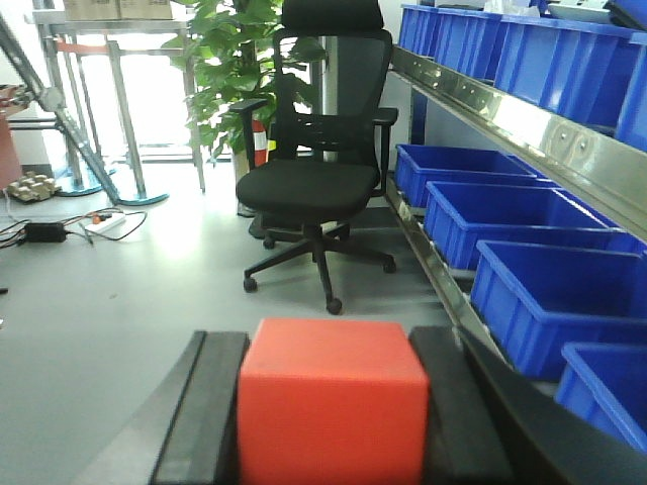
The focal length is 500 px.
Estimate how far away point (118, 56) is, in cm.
255.5
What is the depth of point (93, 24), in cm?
253.2
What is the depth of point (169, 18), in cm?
257.0
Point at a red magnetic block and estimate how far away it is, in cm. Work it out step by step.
Location: (334, 391)
Edges: (238, 401), (428, 401)
Span in the image = 428 − 238 = 190 px
Real span ≈ 3.2 cm
Distance from the camera = focal length × real span ÷ span in the image = 500 × 3.2 ÷ 190 = 8.4 cm
